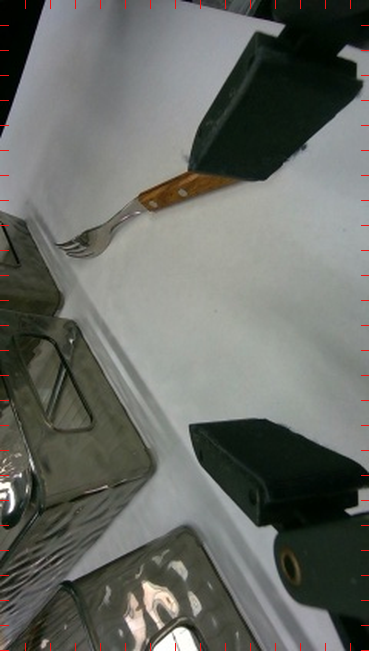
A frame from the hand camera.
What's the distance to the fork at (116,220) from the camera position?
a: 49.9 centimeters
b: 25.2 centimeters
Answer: b: 25.2 centimeters
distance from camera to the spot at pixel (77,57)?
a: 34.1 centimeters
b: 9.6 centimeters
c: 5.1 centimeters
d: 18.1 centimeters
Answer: a: 34.1 centimeters
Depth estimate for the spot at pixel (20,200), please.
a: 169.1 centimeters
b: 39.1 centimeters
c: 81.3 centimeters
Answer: b: 39.1 centimeters
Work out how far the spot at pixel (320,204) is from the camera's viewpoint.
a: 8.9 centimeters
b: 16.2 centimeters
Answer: b: 16.2 centimeters
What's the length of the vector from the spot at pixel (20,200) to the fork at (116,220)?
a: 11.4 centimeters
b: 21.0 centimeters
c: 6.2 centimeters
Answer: b: 21.0 centimeters
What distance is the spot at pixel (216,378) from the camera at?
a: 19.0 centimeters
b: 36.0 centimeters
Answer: a: 19.0 centimeters
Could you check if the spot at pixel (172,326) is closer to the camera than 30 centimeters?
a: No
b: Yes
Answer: b: Yes
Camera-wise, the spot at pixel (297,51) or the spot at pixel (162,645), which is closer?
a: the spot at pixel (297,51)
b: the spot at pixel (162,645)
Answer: a: the spot at pixel (297,51)
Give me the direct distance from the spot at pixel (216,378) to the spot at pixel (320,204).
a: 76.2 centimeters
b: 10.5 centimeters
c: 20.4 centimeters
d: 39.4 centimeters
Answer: b: 10.5 centimeters
